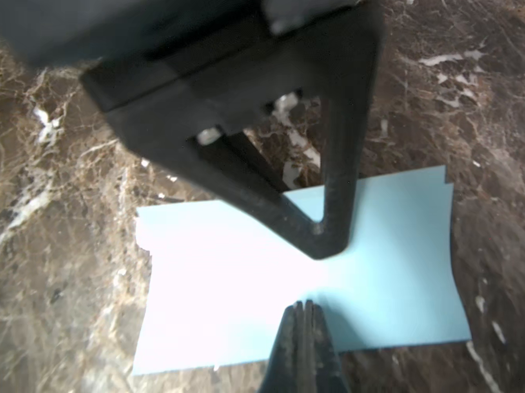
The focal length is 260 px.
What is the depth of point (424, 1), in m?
0.185
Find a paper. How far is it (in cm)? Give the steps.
Position in the image: (229, 273)
Edge pixels: (150, 285), (450, 254)
Apparent size = √((450 − 150)² + (285 − 254)²) = 302 px
Physical size ≈ 12.3 cm
Distance from the camera = focal length × physical size ÷ apparent size = 260 × 12.3 ÷ 302 = 10.6 cm
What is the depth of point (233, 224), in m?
0.117
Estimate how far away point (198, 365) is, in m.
0.094
